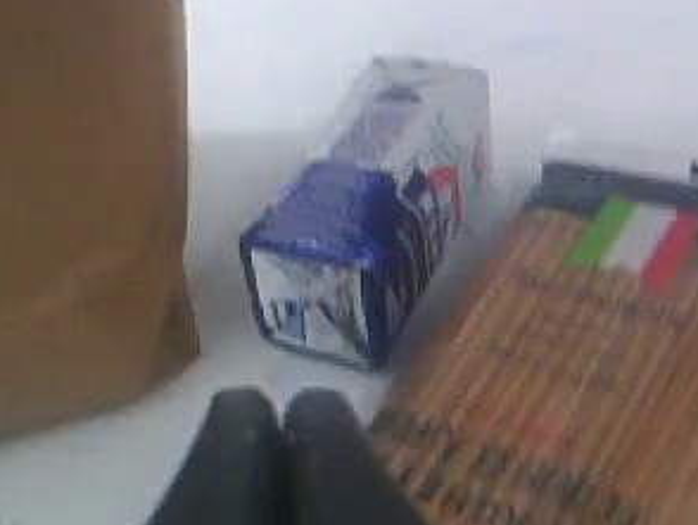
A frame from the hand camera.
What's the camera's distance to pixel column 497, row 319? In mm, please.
334

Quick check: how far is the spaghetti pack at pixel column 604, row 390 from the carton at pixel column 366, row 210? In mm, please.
83

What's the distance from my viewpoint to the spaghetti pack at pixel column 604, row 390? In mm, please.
308

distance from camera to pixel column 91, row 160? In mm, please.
310

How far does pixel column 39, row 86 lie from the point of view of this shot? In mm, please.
290

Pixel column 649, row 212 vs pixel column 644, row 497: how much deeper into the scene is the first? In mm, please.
70

